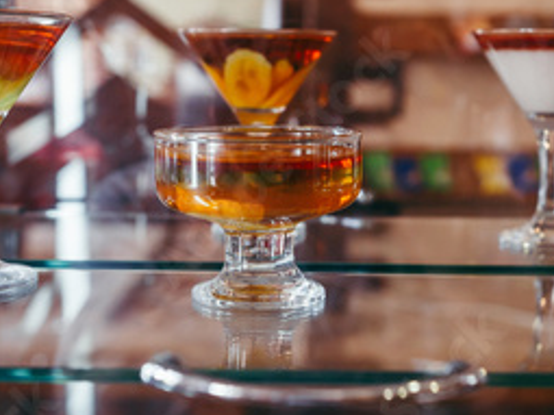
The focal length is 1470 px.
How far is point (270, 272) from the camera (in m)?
0.878
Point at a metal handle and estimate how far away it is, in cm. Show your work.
Position in the image: (255, 392)
Edges: (142, 379), (476, 387)
Size in pixels = √((476 - 142)² + (387 - 379)²) = 334 px
True size ≈ 16.6 cm
Distance from the camera = focal length × true size / size in pixels = 1470 × 16.6 / 334 = 73.1 cm
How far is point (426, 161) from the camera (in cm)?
118.9
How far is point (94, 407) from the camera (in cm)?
99.5
